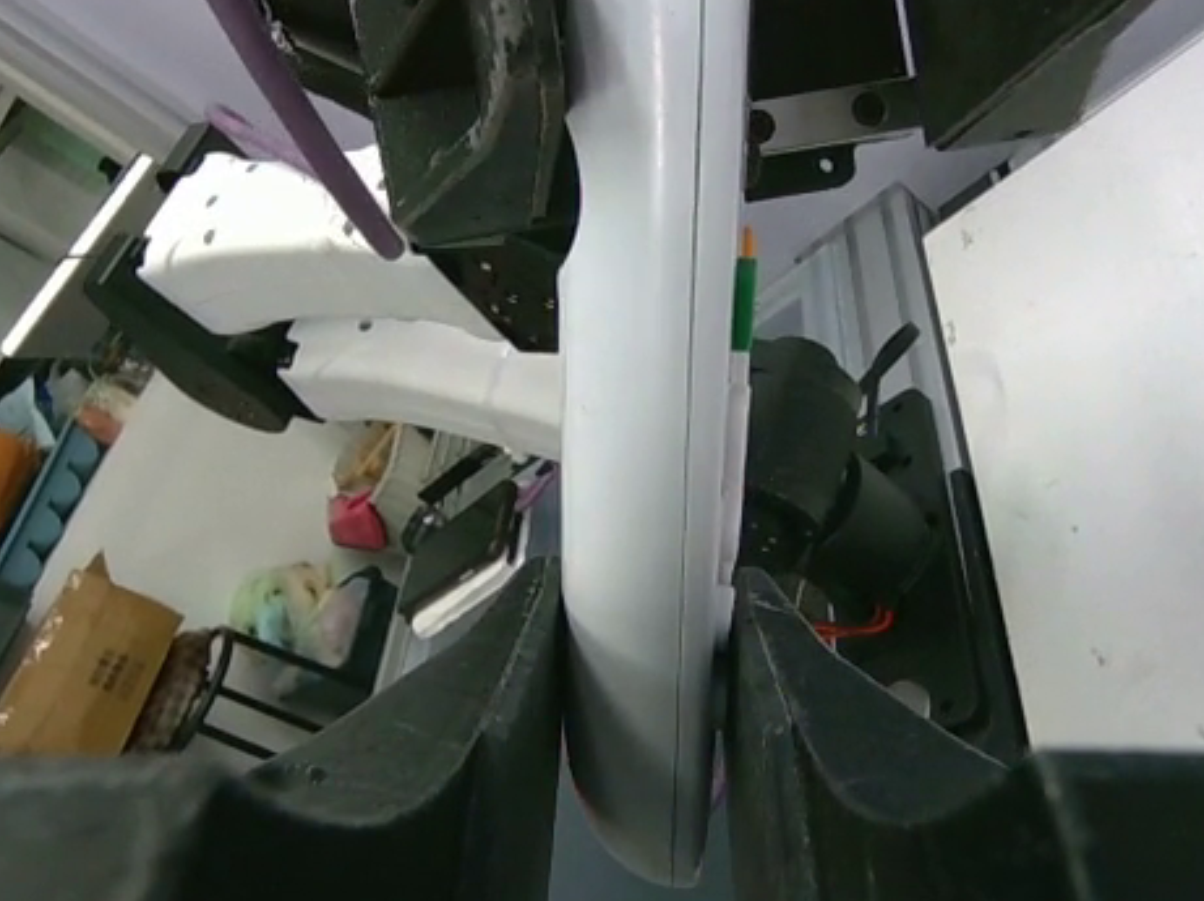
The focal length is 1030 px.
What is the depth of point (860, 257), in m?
0.678
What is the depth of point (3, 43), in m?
0.665
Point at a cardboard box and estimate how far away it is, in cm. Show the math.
Pixel: (56, 635)
Endpoints: (28, 645), (143, 707)
Apparent size = √((143 - 28)² + (707 - 645)²) = 131 px
True size ≈ 23.4 cm
Distance from the camera = focal length · true size / apparent size = 1030 · 23.4 / 131 = 184.0 cm
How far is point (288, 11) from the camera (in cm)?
24.5
